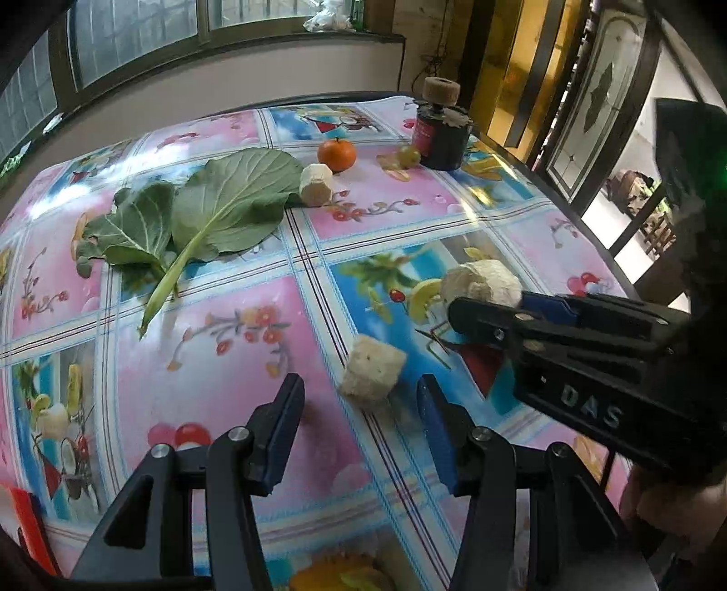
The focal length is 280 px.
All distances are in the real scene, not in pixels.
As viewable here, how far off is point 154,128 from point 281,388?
1080mm

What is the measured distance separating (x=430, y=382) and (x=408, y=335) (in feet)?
0.125

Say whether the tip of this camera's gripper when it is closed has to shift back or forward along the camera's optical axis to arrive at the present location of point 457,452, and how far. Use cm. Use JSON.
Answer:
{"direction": "back", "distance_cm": 6.0}

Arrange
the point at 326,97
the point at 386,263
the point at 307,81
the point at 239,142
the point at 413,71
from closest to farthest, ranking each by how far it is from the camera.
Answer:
the point at 386,263
the point at 239,142
the point at 326,97
the point at 307,81
the point at 413,71

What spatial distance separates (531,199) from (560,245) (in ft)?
0.200

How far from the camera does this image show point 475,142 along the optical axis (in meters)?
0.275

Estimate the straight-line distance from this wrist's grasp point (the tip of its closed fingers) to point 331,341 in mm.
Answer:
25

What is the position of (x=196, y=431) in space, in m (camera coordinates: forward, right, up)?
(0.107, -0.078, -0.059)

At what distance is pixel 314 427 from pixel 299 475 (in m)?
0.024

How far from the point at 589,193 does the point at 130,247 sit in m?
1.982

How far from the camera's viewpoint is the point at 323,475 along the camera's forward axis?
105 mm

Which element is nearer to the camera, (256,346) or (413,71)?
(256,346)

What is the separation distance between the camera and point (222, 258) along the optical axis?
0.531 feet

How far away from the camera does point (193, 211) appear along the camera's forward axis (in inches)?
6.77

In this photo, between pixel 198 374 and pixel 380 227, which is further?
pixel 380 227

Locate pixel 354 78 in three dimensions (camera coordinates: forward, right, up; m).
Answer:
(0.827, -0.025, 0.893)

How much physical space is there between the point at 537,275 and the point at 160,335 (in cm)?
25.1

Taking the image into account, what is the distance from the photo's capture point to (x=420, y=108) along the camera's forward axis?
21.2cm

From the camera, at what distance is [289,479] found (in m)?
0.103

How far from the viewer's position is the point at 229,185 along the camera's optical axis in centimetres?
19.1

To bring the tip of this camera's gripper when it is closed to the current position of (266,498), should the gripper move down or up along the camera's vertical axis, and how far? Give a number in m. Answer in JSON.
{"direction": "down", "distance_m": 0.048}

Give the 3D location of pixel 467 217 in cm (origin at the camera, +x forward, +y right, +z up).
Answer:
(20.3, 8.5, 7.1)

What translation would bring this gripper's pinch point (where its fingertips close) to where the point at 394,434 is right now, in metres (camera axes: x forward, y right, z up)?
(-0.013, 0.015, -0.023)

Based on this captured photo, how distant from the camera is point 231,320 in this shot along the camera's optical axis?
141 millimetres

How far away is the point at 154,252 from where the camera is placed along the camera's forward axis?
0.478 feet

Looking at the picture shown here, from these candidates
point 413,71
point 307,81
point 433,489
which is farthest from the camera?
point 413,71

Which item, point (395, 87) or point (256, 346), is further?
point (395, 87)
